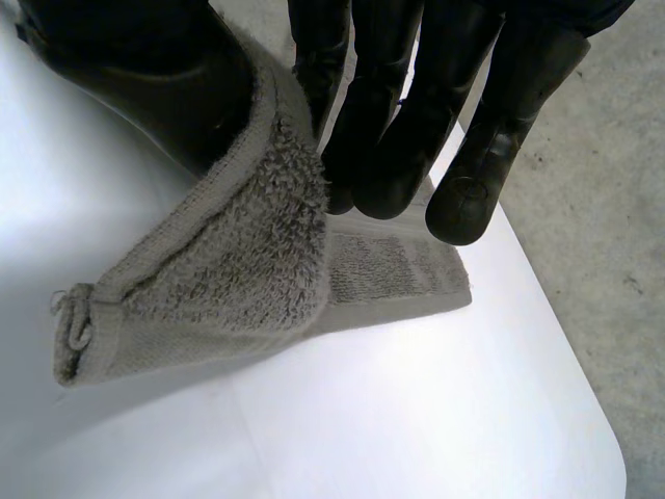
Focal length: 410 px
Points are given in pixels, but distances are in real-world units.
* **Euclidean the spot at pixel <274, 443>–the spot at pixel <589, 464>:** 45.4 centimetres
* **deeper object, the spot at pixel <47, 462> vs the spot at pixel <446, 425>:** the spot at pixel <446, 425>
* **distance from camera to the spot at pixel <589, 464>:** 47.4 centimetres
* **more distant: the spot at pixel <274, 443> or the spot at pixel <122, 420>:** the spot at pixel <274, 443>
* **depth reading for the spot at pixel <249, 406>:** 20.4 centimetres
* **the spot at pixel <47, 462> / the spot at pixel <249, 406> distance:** 8.5 centimetres
